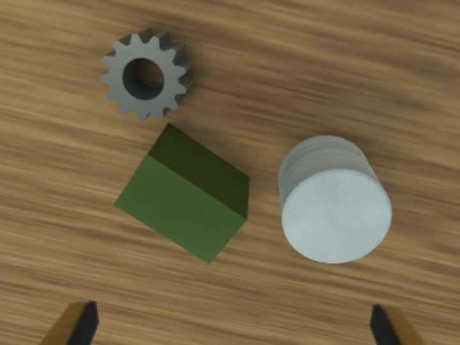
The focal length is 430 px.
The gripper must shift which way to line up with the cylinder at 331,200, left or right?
right
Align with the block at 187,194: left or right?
left
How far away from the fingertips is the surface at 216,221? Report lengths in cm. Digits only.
7.4
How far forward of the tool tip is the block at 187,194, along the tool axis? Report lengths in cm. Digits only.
7.1
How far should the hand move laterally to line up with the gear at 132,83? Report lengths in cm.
left: 4.1
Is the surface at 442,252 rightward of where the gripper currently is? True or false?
true
